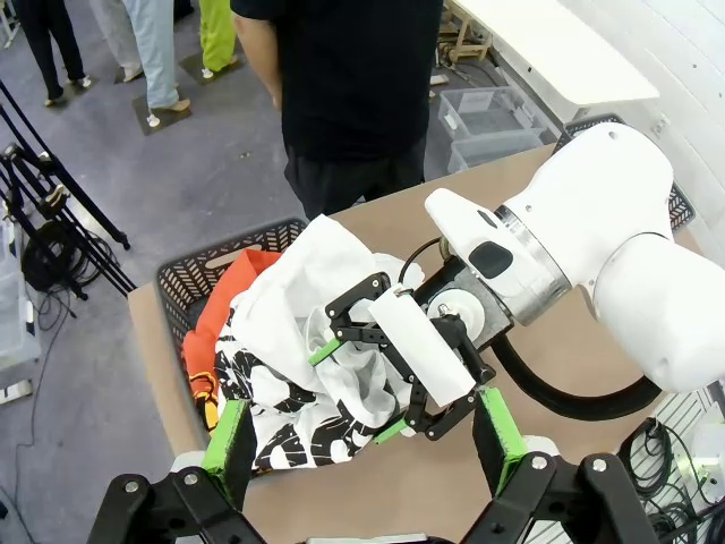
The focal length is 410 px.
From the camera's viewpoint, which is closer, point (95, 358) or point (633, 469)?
point (633, 469)

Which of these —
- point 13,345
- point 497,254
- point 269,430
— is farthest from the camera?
point 13,345

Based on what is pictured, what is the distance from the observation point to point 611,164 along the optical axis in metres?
0.248

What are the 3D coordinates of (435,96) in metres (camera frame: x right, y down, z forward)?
(0.431, -0.996, 2.147)

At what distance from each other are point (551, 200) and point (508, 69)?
2604 millimetres

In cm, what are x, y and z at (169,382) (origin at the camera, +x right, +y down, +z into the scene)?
(-28.3, 16.3, 55.0)

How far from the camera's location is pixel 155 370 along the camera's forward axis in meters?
0.555

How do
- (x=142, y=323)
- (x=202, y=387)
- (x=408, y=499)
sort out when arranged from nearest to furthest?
(x=202, y=387)
(x=408, y=499)
(x=142, y=323)

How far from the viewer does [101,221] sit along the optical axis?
1352mm

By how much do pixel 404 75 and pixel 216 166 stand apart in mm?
1325

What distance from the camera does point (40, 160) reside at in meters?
0.937

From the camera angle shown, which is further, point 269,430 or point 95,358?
point 95,358

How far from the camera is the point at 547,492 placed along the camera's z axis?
0.085 metres

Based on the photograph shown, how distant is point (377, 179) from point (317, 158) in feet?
0.541

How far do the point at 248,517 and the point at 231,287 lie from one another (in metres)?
0.318

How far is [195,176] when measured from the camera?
5.844 feet

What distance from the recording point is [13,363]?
123.7 centimetres

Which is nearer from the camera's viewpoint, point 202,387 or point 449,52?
point 202,387

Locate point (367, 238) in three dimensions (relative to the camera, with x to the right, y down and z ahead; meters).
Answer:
(0.014, -0.058, 0.688)

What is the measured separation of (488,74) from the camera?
7.844 feet

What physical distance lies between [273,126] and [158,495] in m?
2.076

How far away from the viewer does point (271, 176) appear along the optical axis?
1.814 metres

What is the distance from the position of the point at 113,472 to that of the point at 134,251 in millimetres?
918
